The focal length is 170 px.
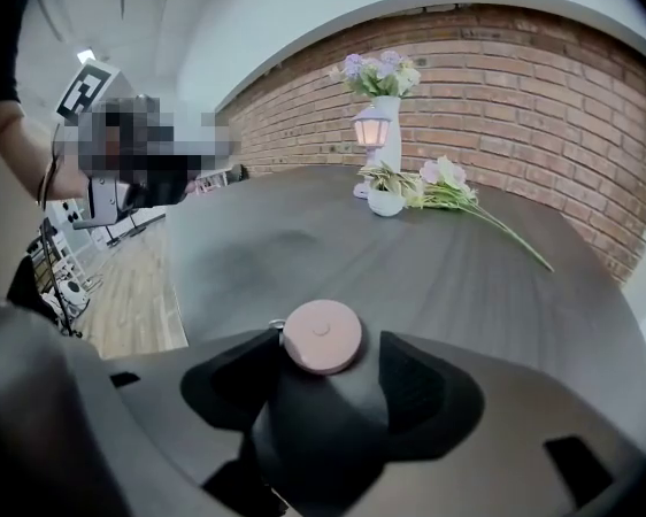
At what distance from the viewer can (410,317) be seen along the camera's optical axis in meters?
0.120

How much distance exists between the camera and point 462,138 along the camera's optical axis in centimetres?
42.2

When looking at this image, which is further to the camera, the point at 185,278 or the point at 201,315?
the point at 185,278

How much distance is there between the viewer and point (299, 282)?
0.537 ft

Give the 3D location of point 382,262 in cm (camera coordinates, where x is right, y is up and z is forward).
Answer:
(6.2, -0.5, 17.5)

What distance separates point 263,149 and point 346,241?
4.690ft

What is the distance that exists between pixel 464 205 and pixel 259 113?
150.1cm

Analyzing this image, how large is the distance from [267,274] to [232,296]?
0.136ft

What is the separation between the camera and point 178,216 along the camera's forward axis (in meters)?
0.400

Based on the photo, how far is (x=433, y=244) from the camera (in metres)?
0.192

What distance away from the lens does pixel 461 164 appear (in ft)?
1.546

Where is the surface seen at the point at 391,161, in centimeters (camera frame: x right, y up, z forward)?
(18.4, 26.1, 40.8)

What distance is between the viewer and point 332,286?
155 mm

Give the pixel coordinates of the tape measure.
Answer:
(321, 336)

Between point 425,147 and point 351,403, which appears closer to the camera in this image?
point 351,403

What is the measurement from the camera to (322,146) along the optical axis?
85.3 centimetres

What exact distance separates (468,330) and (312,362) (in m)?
0.113

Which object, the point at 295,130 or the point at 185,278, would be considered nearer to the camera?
the point at 185,278
